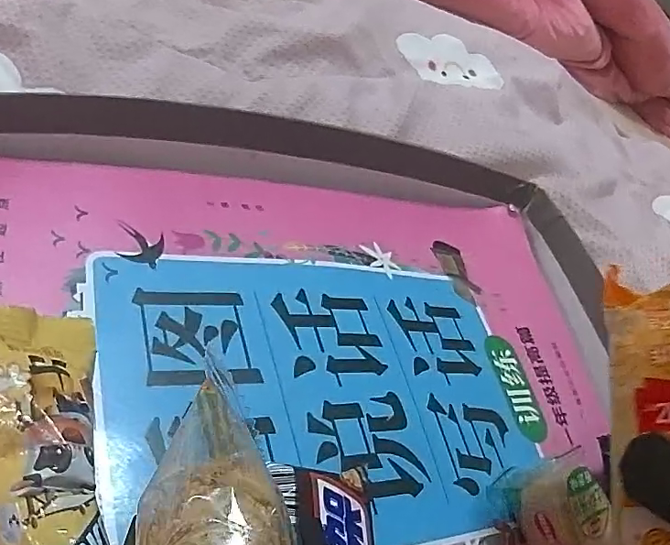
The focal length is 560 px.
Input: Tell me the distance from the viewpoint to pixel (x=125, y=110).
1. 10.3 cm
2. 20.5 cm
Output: 2. 20.5 cm
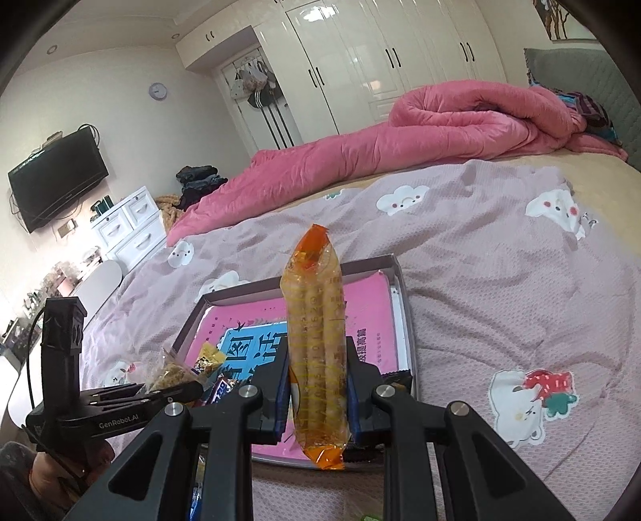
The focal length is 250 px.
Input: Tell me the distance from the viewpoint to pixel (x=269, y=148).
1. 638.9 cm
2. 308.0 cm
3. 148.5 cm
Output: 2. 308.0 cm
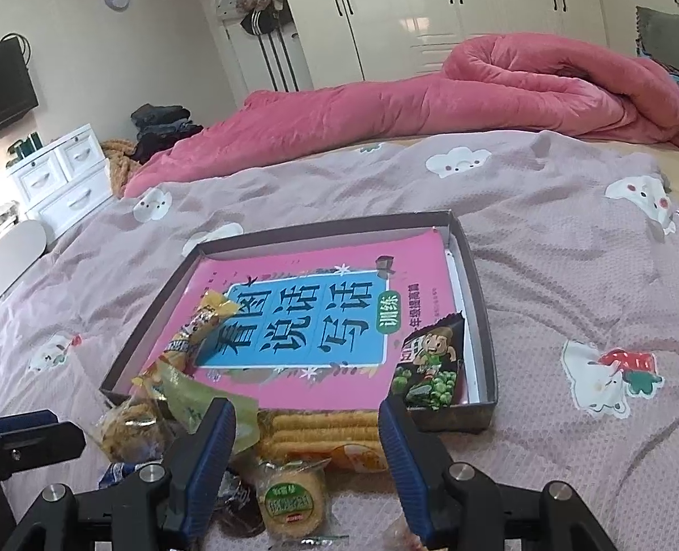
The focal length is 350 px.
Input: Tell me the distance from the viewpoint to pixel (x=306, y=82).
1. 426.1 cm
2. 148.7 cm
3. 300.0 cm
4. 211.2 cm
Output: 3. 300.0 cm
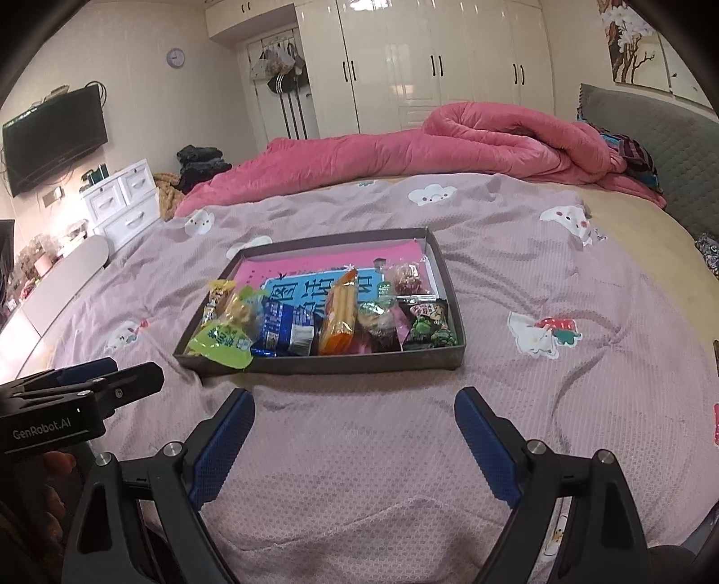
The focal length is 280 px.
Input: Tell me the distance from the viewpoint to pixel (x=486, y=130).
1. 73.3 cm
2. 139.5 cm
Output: 1. 73.3 cm
